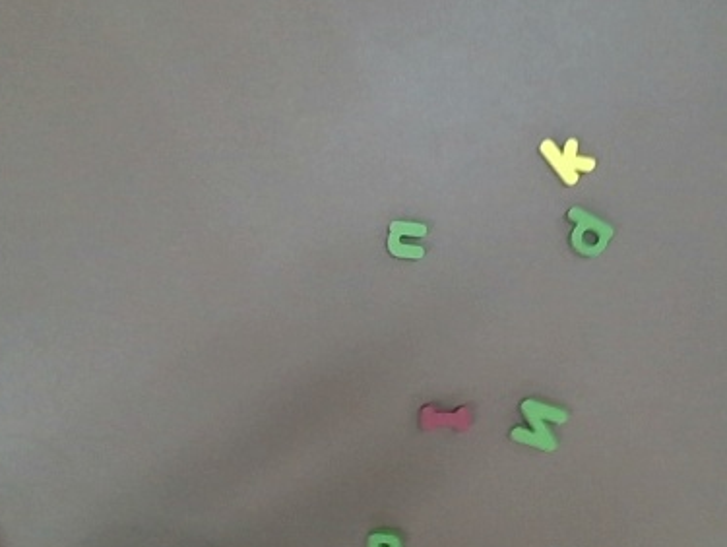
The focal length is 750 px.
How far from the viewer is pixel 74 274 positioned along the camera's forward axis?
506mm

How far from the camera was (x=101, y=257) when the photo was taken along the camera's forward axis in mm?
504

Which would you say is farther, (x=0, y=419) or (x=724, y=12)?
(x=0, y=419)

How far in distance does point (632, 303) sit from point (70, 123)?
0.388m

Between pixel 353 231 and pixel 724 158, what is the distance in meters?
0.245

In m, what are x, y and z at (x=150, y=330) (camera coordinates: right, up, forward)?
(-0.144, -0.039, 0.508)

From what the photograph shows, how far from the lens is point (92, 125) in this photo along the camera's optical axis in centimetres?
49.5

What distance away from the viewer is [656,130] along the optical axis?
1.577 ft

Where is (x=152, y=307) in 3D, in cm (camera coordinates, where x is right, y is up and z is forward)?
(-14.2, -2.3, 50.6)

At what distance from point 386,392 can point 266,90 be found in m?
0.214

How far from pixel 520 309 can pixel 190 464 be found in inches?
9.79

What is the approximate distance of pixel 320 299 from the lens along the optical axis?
50.1cm

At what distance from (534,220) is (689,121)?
0.384 ft

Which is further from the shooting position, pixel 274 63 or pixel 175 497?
pixel 175 497

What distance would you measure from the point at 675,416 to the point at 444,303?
0.572 feet

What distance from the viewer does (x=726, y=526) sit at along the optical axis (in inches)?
19.90

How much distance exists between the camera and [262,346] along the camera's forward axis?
0.506 meters

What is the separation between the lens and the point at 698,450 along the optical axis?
19.72 inches

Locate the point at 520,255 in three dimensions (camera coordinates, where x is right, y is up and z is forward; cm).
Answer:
(10.3, 1.2, 49.2)

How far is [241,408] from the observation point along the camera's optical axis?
1.675 ft
